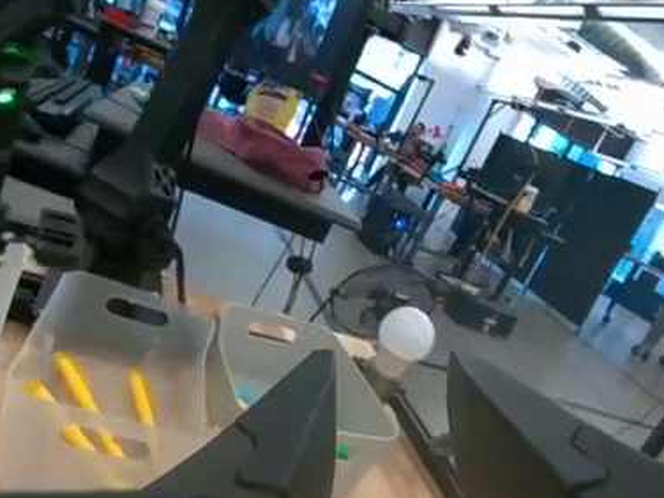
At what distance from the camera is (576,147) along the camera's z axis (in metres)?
4.777

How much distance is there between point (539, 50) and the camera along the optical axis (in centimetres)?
482.0

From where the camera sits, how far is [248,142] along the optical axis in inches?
38.92

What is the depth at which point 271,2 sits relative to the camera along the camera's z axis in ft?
1.750

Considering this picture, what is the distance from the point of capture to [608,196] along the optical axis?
4.358m

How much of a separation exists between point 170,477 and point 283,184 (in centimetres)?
92.2

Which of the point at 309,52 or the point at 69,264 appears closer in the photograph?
the point at 69,264

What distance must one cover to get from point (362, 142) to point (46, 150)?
163.30 inches

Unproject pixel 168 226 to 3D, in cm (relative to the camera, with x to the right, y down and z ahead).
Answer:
(-15.9, -2.1, 56.6)

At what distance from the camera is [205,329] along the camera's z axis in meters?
0.559

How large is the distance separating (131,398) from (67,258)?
0.144m

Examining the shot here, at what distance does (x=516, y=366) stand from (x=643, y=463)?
4.168 m

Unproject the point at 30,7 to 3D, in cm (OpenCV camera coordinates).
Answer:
(-17.0, -13.6, 33.3)

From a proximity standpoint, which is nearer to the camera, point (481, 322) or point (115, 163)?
point (115, 163)

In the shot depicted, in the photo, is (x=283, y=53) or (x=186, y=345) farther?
(x=283, y=53)

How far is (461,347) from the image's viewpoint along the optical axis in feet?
12.547

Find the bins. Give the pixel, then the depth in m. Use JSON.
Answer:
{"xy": [119, 371], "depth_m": 0.533}

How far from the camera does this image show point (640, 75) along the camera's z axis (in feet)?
14.852
